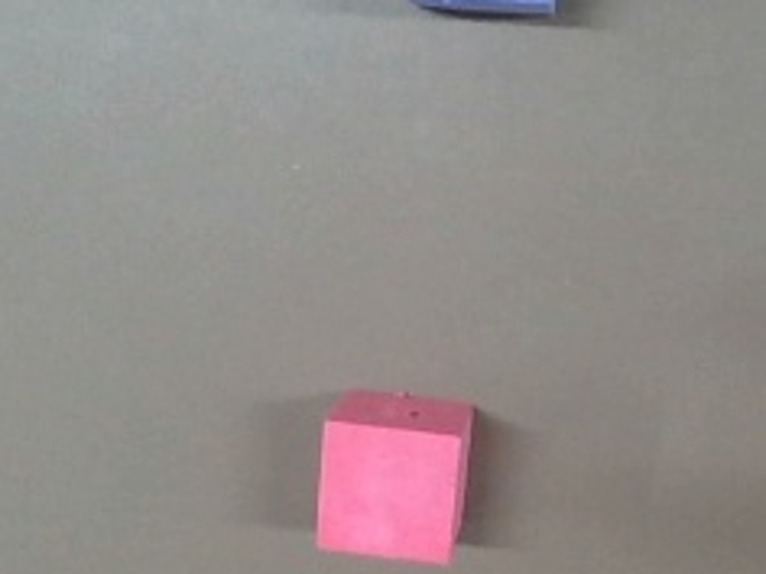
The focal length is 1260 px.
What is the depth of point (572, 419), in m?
0.594
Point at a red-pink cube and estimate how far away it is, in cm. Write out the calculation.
Position in the image: (394, 475)
Endpoints: (320, 468), (465, 485)
Span in pixels = sqrt((465 - 320)^2 + (485 - 468)^2) = 146 px
Real span ≈ 6.3 cm
Depth = focal length * real span / span in pixels = 1260 * 6.3 / 146 = 54.4 cm
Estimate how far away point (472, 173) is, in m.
0.571
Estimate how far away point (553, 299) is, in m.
0.581
